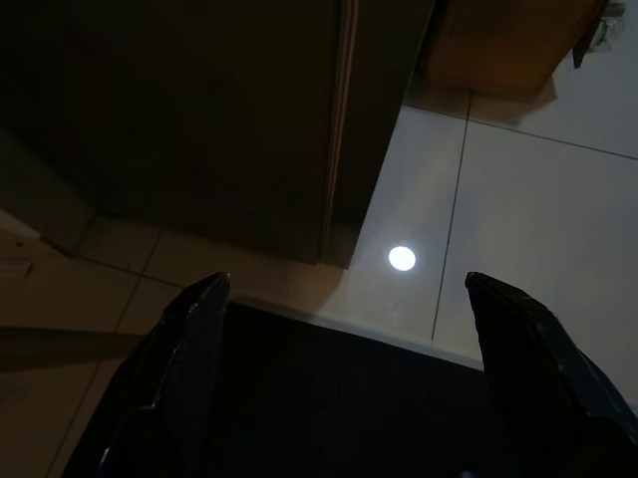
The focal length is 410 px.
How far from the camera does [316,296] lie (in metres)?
0.820

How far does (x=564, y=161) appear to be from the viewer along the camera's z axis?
962 millimetres

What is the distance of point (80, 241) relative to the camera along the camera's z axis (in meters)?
0.854

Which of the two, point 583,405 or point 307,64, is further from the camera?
point 307,64

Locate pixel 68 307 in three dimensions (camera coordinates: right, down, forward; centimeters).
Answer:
(-51.3, 14.6, 80.4)

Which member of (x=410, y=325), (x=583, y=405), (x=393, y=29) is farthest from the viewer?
(x=410, y=325)

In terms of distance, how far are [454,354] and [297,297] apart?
328mm

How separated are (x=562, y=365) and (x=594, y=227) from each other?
100.1cm

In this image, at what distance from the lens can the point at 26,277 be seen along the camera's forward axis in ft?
2.710

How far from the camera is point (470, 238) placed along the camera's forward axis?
875mm

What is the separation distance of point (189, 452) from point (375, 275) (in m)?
0.773

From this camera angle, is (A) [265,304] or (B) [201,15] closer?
(B) [201,15]

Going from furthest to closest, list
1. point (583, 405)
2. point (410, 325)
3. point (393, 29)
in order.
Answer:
point (410, 325) > point (393, 29) > point (583, 405)

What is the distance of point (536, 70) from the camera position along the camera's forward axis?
2.953 feet

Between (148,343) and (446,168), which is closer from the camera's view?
(148,343)

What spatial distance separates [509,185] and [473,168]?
9.3cm

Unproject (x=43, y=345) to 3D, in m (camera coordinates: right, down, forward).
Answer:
(-0.311, 0.123, 0.443)

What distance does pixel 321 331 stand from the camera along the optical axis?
79.0 centimetres

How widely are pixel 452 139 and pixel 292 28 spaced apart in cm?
76.3

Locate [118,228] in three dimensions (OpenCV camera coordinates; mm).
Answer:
(-443, -15, 868)

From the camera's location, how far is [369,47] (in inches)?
11.70

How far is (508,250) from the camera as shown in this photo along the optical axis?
865 mm

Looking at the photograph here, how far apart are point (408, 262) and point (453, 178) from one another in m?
0.239
